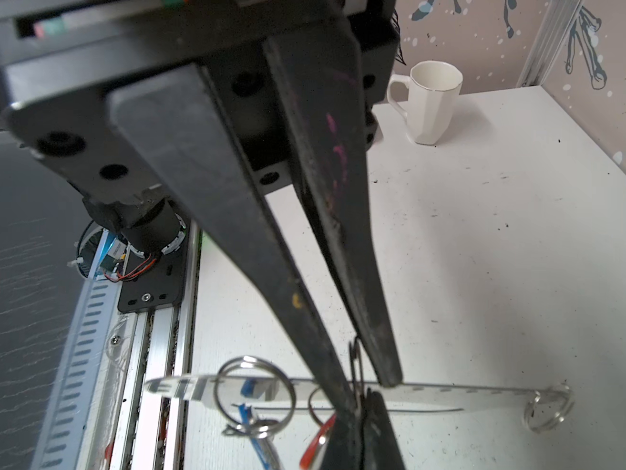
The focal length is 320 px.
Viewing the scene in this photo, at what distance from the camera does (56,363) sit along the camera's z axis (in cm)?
40.9

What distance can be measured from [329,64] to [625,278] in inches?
20.96

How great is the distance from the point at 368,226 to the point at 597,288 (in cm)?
48.2

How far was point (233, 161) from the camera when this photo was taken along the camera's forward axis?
0.226 ft

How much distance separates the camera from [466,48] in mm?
634

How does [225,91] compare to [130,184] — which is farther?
[130,184]

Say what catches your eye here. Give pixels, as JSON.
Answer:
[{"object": "keyring", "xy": [264, 427]}]

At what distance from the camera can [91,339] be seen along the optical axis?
1.378ft

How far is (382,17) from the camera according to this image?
0.092 m

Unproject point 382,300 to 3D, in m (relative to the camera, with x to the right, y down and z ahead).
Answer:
(0.017, 0.014, 0.074)

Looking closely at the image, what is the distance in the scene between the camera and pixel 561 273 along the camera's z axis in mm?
395

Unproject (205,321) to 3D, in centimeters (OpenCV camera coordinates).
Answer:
(-12.4, 9.7, 41.7)

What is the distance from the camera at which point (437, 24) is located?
59.5 cm

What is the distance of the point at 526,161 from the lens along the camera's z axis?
0.515m

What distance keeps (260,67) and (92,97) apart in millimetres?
33

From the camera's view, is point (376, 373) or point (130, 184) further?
point (130, 184)

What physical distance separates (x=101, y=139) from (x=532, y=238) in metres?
0.509
